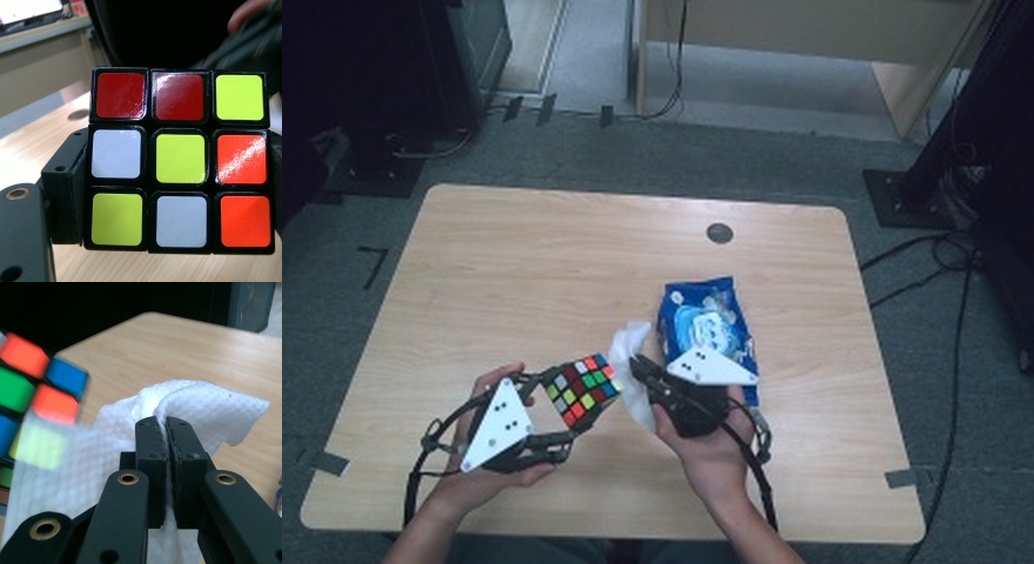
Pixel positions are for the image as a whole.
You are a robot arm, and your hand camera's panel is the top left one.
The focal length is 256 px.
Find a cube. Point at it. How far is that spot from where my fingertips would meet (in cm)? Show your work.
Where the fingertips would meet: pixel (168, 145), depth: about 11.2 cm
Cube: pixel (181, 160), depth: about 8.3 cm
Forward = object depth - fingertip depth = 8.3 - 11.2 = -2.9 cm
Right of the fingertips: about 0.2 cm
Down from the fingertips: about 0.4 cm
Straight-line distance = sqrt(forward^2 + right^2 + down^2) = sqrt((-2.9)^2 + 0.2^2 + 0.4^2) = 2.9 cm
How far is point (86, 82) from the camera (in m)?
1.978
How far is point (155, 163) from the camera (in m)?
0.084
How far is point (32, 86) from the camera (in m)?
1.622
